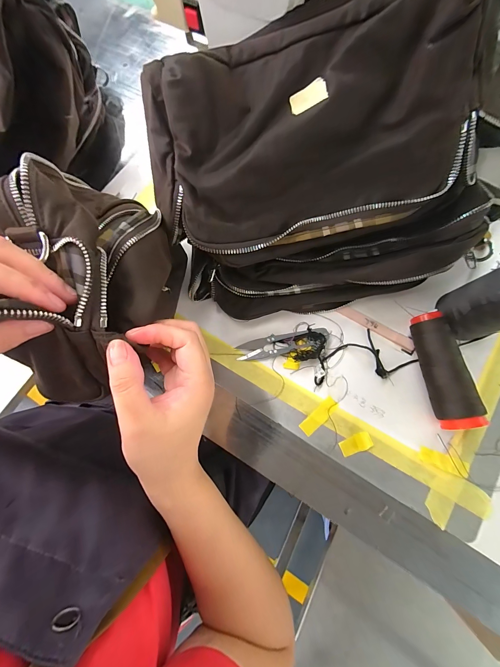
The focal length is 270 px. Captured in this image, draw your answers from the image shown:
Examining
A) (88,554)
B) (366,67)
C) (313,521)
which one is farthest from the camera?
(313,521)

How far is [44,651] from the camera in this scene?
13.0 cm

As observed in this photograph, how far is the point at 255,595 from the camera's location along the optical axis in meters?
0.237

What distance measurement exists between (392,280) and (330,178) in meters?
0.114

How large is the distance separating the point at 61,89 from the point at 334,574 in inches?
32.42

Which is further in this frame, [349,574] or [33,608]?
[349,574]

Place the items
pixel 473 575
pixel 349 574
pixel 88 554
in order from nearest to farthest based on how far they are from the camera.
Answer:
pixel 88 554
pixel 473 575
pixel 349 574

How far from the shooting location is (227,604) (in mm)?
228

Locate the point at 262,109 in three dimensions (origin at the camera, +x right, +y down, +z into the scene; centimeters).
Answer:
(1.0, -17.3, 21.2)

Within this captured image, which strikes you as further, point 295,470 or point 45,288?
point 295,470

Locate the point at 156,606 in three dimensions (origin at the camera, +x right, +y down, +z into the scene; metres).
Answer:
(-0.068, 0.199, 0.200)

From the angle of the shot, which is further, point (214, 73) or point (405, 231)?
point (405, 231)

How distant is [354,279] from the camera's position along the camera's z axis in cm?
27.9

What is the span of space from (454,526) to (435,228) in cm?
28.7

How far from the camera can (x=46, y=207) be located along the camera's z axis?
0.567ft

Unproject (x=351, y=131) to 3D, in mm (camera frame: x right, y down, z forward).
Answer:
(81, -160, 218)

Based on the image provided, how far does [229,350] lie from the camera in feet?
1.029

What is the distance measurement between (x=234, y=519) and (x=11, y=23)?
513mm

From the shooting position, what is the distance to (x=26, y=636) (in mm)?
134

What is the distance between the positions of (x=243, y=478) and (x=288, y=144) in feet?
1.425

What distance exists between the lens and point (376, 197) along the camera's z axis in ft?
0.780

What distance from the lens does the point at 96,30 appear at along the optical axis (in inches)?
18.08

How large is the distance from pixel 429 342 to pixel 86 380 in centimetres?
31.4
